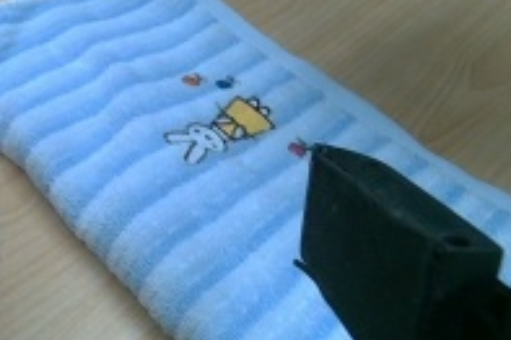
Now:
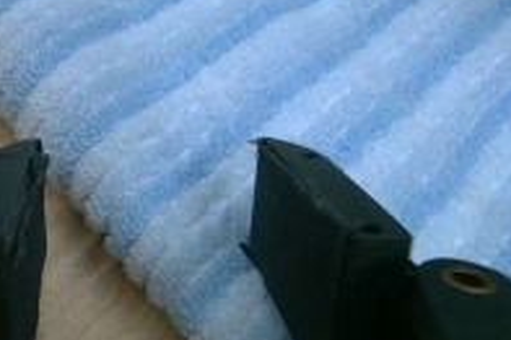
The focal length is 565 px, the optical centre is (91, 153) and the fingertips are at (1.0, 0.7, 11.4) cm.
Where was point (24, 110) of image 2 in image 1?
[145, 285]
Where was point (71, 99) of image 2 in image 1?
[173, 279]
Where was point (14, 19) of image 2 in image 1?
[134, 228]
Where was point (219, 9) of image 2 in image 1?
[257, 211]
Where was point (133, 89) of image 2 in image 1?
[209, 271]
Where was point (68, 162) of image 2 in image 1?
[174, 318]
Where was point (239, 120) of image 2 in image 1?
[276, 287]
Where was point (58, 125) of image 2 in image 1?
[166, 296]
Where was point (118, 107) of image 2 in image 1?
[201, 283]
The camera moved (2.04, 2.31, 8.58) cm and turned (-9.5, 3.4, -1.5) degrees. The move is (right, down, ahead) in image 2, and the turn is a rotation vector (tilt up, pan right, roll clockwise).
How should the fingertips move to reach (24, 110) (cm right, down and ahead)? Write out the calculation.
Same point in image 1: (145, 285)
Lens distortion: small
Without the rotation = (145, 285) rotated by (9.5, -3.4, 1.5) degrees = (108, 190)
Parallax in x = 108 - 24 = 84 px
Pixels from centre = 108 - 91 = 17 px
Depth = (focal length × move right - pixels from centre × move ahead) / parallax = (565 × 2.04 - 17 × 8.58) / 84 = (1152.6 - 145.86) / 84 = 1006.74 / 84 = 12.0 cm
Right of the camera = (x - centre x) × depth / focal length = (24 - 91) × 12.0 / 565 = -1.4 cm
Down from the camera = (y - centre y) × depth / focal length = (110 - 153) × 12.0 / 565 = -0.9 cm
Offset = (right, down, depth) - fingertips = (-1.4, -0.9, 12.0) - (1.0, 0.7, 11.4) = (-2.4, -1.6, 0.6) cm
Between the fingers? maybe
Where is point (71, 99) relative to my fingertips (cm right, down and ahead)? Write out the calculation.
Same point in image 1: (173, 279)
Lens distortion: small
Without the rotation = (173, 279) rotated by (9.5, -3.4, 1.5) degrees = (135, 184)
Parallax in y = 184 - 99 = 85 px
Pixels from centre = 184 - 153 = 31 px
Depth = (focal length × move down - pixels from centre × move ahead) / parallax = (565 × 2.31 - 31 × 8.58) / 85 = (1305.15 - 265.98) / 85 = 1039.17 / 85 = 12.2 cm
Right of the camera = (x - centre x) × depth / focal length = (71 - 91) × 12.2 / 565 = -0.4 cm
Down from the camera = (y - centre y) × depth / focal length = (99 - 153) × 12.2 / 565 = -1.2 cm
Offset = (right, down, depth) - fingertips = (-0.4, -1.2, 12.2) - (1.0, 0.7, 11.4) = (-1.4, -1.9, 0.8) cm
Between the fingers? maybe
